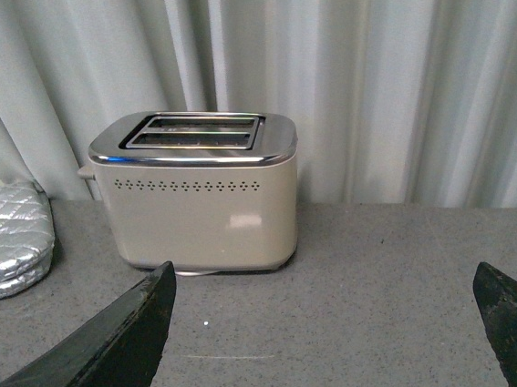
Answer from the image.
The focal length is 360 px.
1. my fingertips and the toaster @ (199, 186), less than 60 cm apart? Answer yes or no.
yes
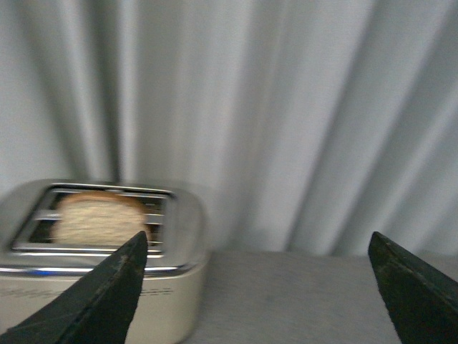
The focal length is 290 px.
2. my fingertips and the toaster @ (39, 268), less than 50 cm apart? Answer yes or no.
yes
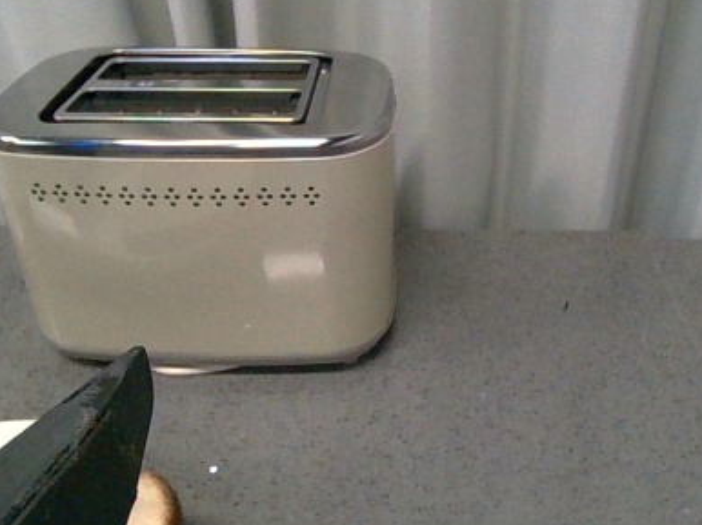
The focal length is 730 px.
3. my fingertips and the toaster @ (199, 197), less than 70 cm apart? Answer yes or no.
yes
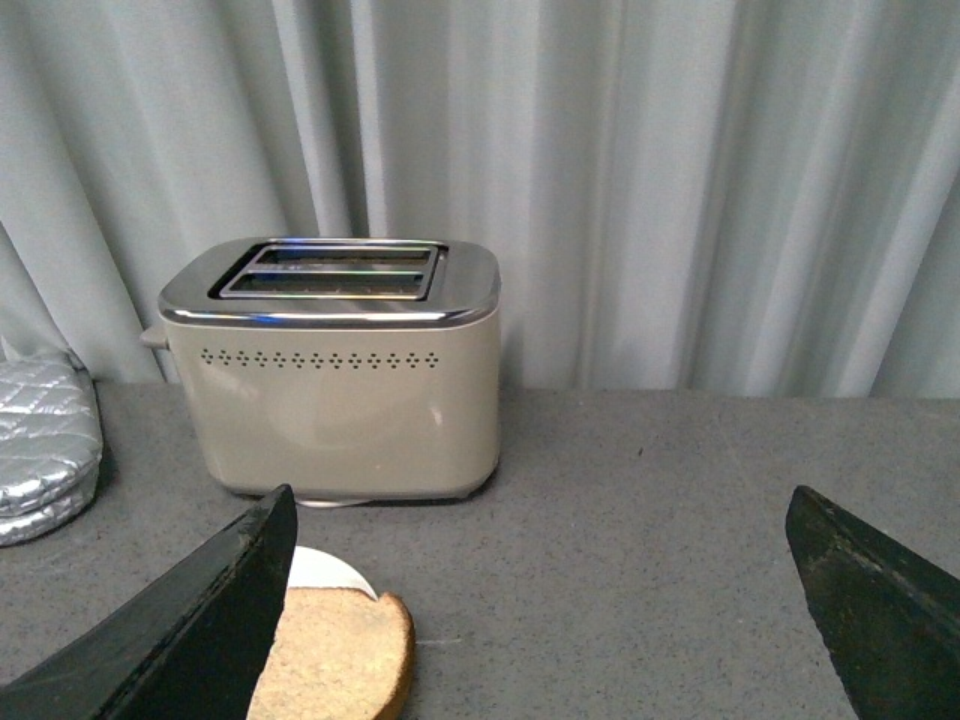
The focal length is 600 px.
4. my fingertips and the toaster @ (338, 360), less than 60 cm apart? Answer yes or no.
yes
